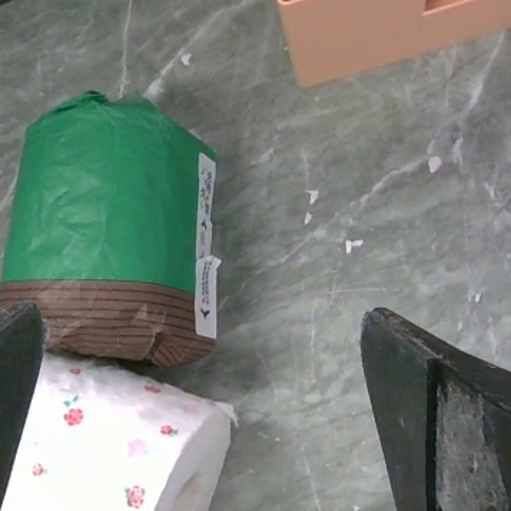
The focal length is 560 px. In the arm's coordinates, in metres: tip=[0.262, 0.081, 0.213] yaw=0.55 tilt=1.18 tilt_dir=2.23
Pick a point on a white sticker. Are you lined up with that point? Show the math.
White sticker: at (206, 266)
Going straight down, the gripper lands at: (309, 370)
Error right in the image ~ -0.048 m
Error up in the image ~ 0.053 m
Image right, in the arm's axes = (cos(yaw), sin(yaw)) = (cos(0.55), sin(0.55)) = (0.853, 0.523)
Image up, in the arm's axes = (-sin(yaw), cos(yaw)) = (-0.523, 0.853)
Move = error right * image right + error up * image up = -0.048 * (0.853, 0.523) + 0.053 * (-0.523, 0.853) = (-0.069, 0.020) m
Target = tip + move = (0.262, 0.081) + (-0.069, 0.020) = (0.193, 0.101) m
Length of the move = sqrt((-0.069)**2 + 0.020**2) = 0.072 m
Lined up (within 0.02 m)? 0.072 >= 0.02, so no
